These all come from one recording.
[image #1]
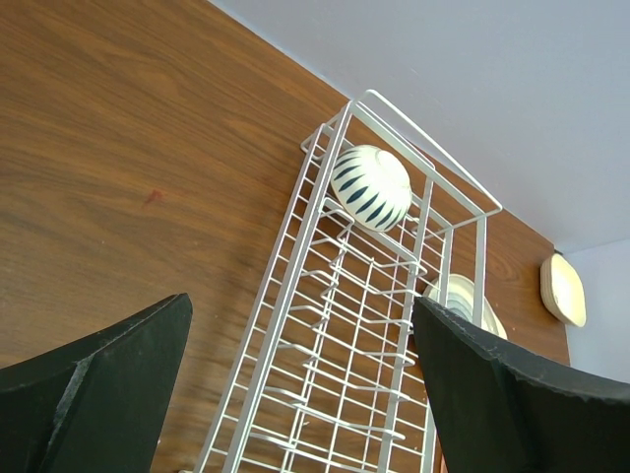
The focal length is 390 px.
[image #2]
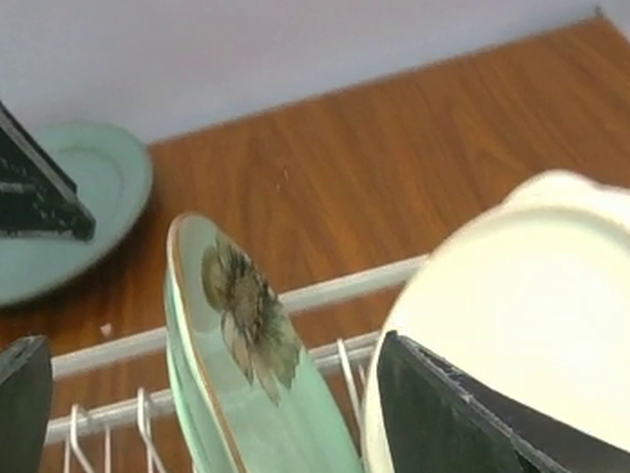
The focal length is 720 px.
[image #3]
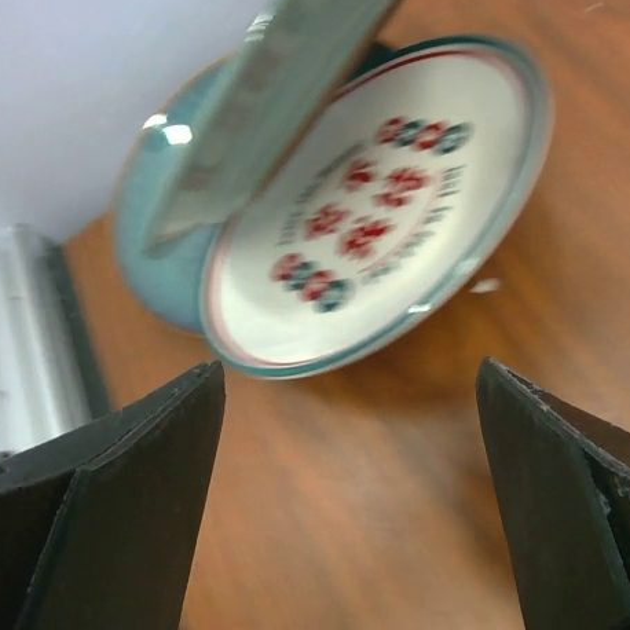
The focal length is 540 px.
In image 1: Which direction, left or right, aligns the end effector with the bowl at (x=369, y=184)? Right
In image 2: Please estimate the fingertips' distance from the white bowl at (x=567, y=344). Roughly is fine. 0.18 m
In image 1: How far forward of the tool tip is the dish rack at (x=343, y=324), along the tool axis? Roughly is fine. 0.16 m
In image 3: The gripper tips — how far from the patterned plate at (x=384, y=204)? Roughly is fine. 0.14 m
